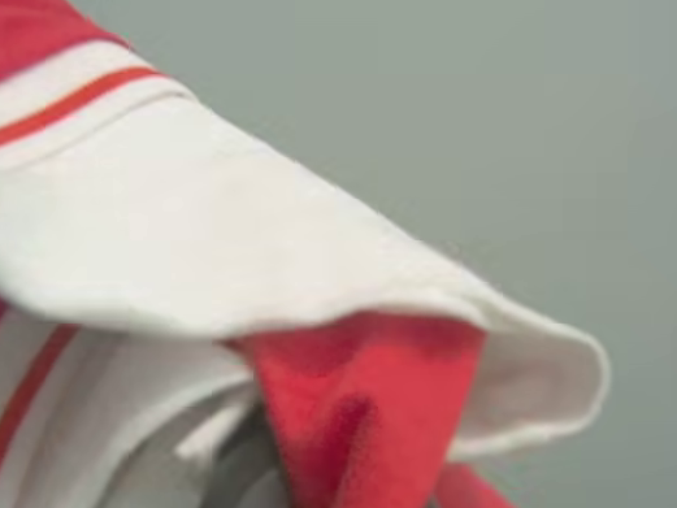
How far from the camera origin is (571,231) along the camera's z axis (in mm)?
546

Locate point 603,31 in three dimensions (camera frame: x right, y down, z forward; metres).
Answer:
(0.194, -0.163, 0.490)

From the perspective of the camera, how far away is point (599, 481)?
0.603 metres

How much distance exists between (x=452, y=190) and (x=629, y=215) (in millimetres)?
141

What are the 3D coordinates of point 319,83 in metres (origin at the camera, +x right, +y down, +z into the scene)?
(-0.018, -0.152, 0.581)

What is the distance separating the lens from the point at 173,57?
0.623m

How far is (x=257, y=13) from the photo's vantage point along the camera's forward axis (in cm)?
58.0

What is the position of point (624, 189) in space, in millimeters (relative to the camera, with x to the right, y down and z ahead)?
(225, -50, 522)

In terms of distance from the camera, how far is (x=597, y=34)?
1.615 ft

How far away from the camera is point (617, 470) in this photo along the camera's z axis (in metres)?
0.594

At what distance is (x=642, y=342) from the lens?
553mm

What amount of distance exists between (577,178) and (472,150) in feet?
0.285

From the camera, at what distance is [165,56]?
0.626 metres

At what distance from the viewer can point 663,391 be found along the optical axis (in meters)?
0.559
